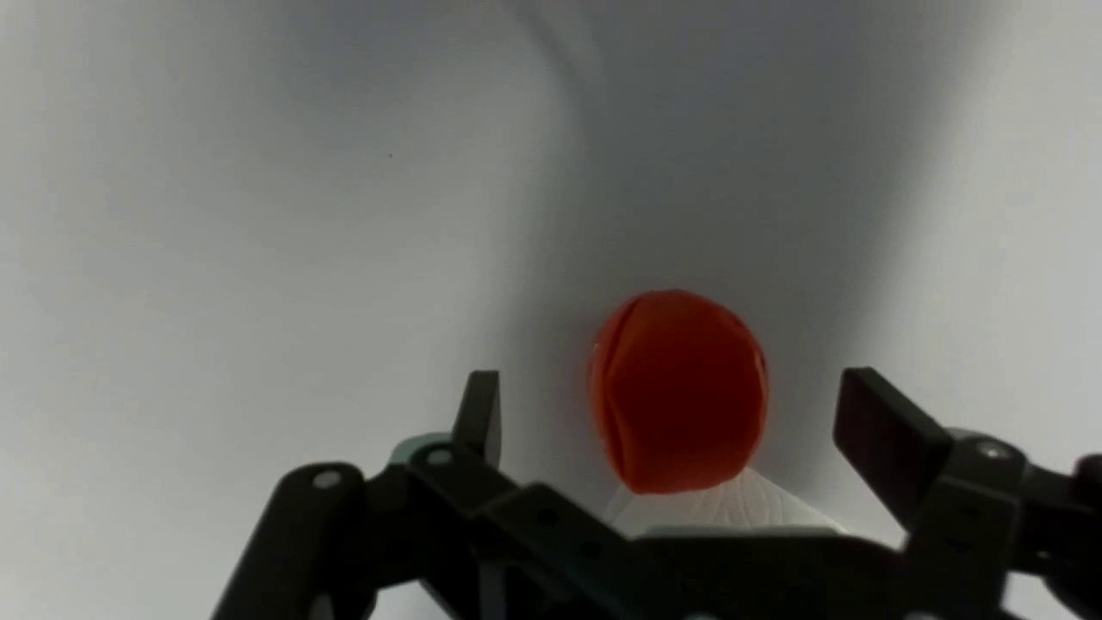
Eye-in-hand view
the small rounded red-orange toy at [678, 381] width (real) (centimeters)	5
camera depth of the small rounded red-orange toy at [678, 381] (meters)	0.17
